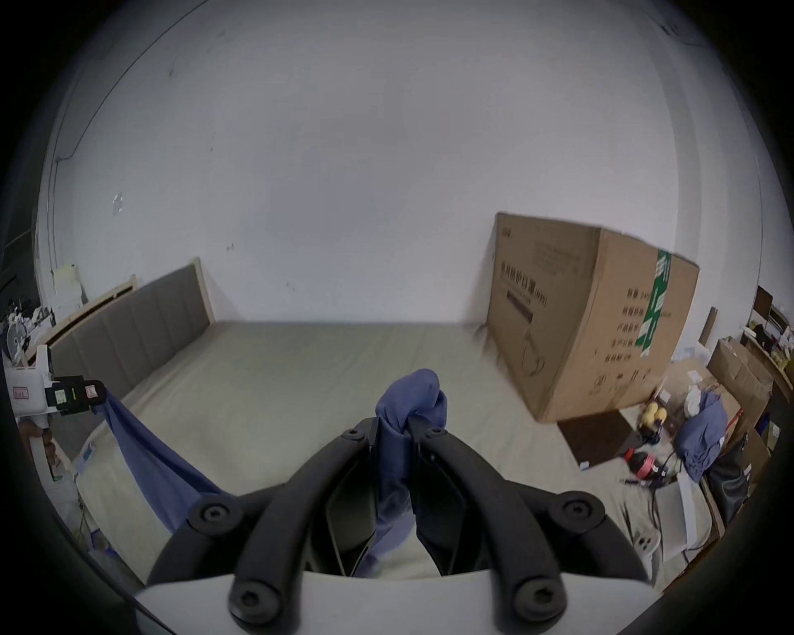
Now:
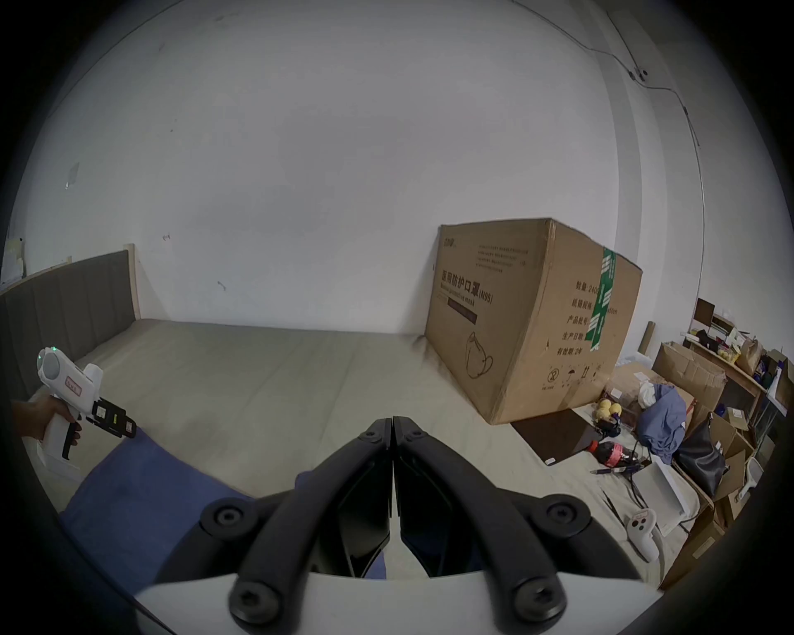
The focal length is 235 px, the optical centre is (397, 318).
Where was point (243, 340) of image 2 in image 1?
[315, 336]
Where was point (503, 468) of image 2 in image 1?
[539, 467]
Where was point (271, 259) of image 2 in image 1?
[335, 260]
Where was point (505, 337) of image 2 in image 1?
[556, 342]
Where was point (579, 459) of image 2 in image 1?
[612, 466]
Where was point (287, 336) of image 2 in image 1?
[356, 330]
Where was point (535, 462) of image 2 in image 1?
[571, 465]
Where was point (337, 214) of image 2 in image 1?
[393, 213]
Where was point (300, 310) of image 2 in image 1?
[367, 304]
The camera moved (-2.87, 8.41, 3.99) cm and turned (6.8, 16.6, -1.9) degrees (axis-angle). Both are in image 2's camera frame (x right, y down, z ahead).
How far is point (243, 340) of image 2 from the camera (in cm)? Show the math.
In image 1: (315, 336)
Lens distortion: too large to triangulate
Depth ~ 74.7 cm
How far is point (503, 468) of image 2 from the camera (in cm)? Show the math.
In image 1: (539, 467)
Lens distortion: too large to triangulate
Depth ~ 38.1 cm
